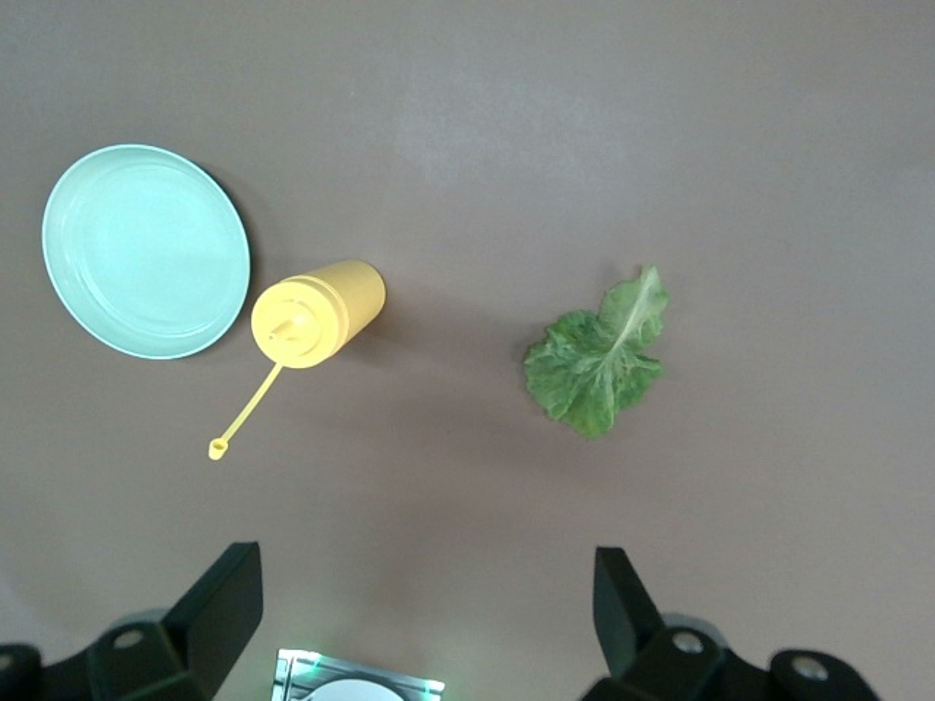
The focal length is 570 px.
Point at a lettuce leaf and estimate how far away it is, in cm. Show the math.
Pixel: (589, 371)
Edge pixels: (546, 411), (666, 291)
Size in the image = √((666 - 546)² + (411 - 291)²) = 170 px
Physical size ≈ 16.0 cm
Depth = focal length · physical size / size in the image = 570 · 16.0 / 170 = 53.6 cm
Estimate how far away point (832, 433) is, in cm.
55.3
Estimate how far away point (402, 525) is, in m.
0.605
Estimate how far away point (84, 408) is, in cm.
59.4
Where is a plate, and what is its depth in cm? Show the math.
Pixel: (143, 237)
Edge pixels: (146, 146), (146, 357)
Size in the image = 357 - 146 = 211 px
Physical size ≈ 19.8 cm
Depth = focal length · physical size / size in the image = 570 · 19.8 / 211 = 53.5 cm
